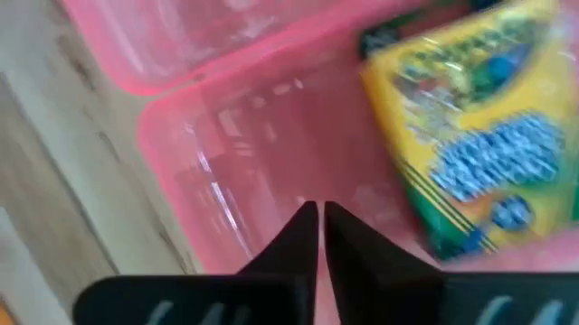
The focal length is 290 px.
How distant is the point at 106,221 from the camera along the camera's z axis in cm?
16.3

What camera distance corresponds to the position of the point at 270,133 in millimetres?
150

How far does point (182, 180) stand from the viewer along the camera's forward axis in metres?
0.156

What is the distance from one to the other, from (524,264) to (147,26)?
8.85 inches

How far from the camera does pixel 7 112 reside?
15.5 cm

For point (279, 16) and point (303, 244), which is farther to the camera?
point (279, 16)

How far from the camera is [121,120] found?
5.99 inches

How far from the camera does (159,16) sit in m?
0.143

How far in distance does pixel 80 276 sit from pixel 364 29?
20.6 centimetres

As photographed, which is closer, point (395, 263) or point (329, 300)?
point (395, 263)

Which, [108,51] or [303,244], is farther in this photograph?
[108,51]

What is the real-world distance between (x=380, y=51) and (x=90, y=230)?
182 millimetres

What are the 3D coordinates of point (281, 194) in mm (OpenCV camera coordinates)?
(-7, 17, 154)

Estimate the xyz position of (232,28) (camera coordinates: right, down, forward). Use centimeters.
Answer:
(-3.1, -6.6, 14.3)

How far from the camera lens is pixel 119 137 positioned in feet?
0.505

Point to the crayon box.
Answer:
[479, 154]

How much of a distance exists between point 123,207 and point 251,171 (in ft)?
0.247

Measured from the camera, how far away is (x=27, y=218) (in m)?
0.165
